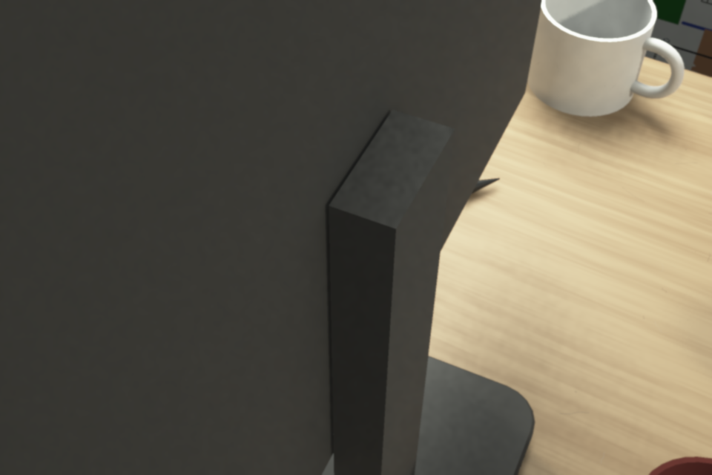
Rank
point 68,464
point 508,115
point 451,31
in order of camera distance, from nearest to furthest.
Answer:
point 68,464 < point 451,31 < point 508,115

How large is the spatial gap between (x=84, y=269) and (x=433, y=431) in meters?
0.41

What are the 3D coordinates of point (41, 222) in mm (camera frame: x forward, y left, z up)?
(173, 58, 3)

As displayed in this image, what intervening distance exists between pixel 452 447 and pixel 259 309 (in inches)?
11.75

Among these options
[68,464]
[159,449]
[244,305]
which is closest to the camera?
[68,464]

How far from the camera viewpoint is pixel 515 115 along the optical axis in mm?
774

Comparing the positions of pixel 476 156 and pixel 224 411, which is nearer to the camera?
pixel 224 411

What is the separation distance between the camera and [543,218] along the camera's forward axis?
2.289 feet

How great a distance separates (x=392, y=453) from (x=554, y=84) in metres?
0.41

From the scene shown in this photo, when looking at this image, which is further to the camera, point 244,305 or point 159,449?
point 244,305

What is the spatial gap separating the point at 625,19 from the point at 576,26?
4.3 cm

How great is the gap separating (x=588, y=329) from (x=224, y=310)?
0.41 metres

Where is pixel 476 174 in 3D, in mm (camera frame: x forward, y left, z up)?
(566, -73, 38)

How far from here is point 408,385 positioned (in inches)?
16.99

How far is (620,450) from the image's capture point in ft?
1.87

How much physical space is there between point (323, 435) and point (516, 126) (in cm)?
41.2

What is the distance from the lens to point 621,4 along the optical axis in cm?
78.3

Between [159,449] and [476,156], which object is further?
[476,156]

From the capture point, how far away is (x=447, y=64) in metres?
0.41

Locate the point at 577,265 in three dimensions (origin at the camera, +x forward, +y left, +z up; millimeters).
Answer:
(668, -158, -20)

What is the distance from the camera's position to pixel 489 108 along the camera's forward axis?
537 millimetres

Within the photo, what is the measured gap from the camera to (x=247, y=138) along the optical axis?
244mm

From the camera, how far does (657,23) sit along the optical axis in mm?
1194
